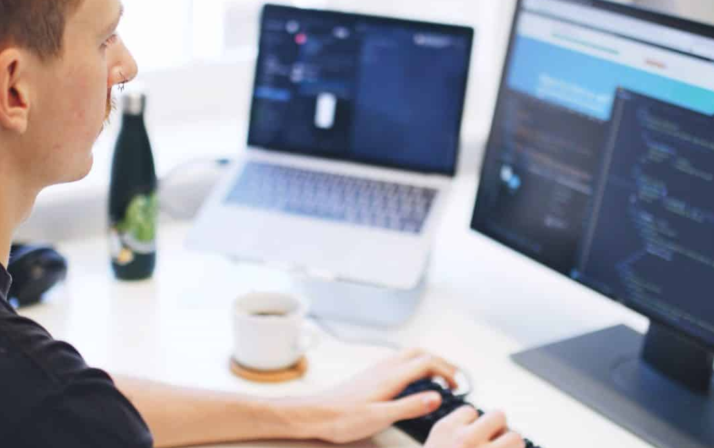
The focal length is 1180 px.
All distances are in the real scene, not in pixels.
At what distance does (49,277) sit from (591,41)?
0.83 metres

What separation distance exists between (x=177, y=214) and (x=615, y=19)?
34.6 inches

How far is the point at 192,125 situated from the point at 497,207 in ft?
2.78

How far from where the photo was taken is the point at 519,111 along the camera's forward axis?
5.42ft

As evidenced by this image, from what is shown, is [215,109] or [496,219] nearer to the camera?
[496,219]

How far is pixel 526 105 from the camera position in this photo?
1.64m

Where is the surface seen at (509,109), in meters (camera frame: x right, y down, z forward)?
(0.22, -0.16, 1.67)

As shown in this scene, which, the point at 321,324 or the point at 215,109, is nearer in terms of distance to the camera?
the point at 321,324

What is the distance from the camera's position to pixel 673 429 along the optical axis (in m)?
1.45

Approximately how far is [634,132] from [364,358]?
1.54 ft

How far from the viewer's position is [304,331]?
169 cm

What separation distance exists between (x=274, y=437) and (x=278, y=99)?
2.14 ft

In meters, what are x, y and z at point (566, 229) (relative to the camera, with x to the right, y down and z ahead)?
(0.28, 0.01, 1.59)

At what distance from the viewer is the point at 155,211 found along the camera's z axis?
179 centimetres

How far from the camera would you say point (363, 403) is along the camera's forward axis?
4.63 feet

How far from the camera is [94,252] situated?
1.90m

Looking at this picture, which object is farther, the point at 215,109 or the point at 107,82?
the point at 215,109

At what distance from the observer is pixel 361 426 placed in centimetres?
139

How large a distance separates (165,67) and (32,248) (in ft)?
2.31

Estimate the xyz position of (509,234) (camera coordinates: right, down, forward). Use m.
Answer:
(0.22, 0.02, 1.68)

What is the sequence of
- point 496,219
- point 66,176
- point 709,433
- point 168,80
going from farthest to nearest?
1. point 168,80
2. point 496,219
3. point 709,433
4. point 66,176

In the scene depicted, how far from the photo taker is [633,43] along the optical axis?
4.87ft

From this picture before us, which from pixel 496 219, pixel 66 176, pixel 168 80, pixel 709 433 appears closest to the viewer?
pixel 66 176
